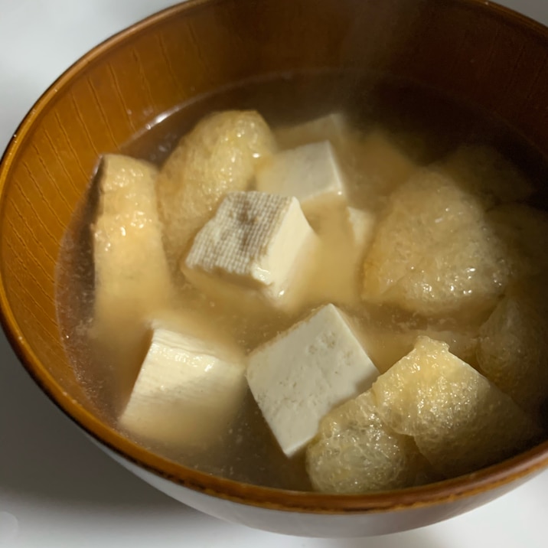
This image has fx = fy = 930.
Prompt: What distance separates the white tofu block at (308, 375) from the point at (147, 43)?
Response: 8cm

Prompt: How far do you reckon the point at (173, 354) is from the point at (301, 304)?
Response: 3cm

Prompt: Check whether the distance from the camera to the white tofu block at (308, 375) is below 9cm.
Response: no

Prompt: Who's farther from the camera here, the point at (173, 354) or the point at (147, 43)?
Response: the point at (147, 43)

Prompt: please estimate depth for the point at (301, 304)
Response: 19cm

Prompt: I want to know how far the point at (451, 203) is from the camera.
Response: 19cm

